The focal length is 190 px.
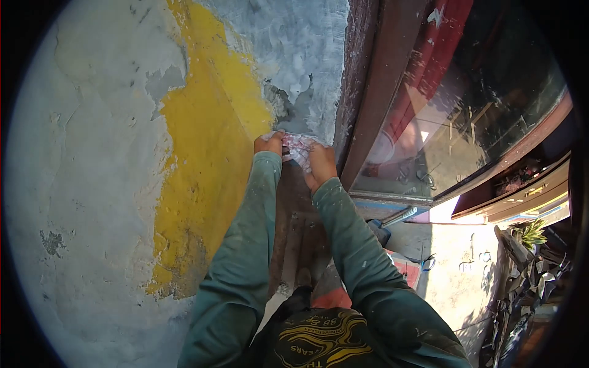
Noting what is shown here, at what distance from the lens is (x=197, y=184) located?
0.297m

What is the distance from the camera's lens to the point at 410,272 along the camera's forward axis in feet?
2.696

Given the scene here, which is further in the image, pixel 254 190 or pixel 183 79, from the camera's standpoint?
pixel 254 190

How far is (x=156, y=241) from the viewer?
19.9 centimetres

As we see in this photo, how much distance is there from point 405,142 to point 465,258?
1246 millimetres

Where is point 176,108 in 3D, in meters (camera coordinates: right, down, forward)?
(-0.166, -0.109, 0.215)

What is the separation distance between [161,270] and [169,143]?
0.181 m

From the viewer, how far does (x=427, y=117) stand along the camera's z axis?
64.48 inches

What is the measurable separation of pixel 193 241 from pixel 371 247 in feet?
1.039

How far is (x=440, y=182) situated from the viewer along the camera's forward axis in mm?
1334

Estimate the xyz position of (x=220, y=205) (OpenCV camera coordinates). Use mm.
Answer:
(-157, 41, 386)

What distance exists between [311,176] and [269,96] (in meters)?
0.185

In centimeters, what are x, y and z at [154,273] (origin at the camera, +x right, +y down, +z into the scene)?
(-19.2, 12.1, 18.8)

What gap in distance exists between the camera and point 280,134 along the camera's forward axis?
41.0 cm

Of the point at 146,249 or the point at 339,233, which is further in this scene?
the point at 339,233

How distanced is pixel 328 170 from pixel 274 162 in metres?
0.103

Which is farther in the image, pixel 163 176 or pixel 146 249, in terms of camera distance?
pixel 163 176

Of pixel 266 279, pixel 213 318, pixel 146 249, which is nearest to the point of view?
pixel 146 249

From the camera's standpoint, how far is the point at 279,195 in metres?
0.961

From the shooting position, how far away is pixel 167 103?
193mm

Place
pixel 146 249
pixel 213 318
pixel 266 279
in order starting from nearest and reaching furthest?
pixel 146 249
pixel 213 318
pixel 266 279

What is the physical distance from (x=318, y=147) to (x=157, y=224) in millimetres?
314

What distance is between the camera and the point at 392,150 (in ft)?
3.448
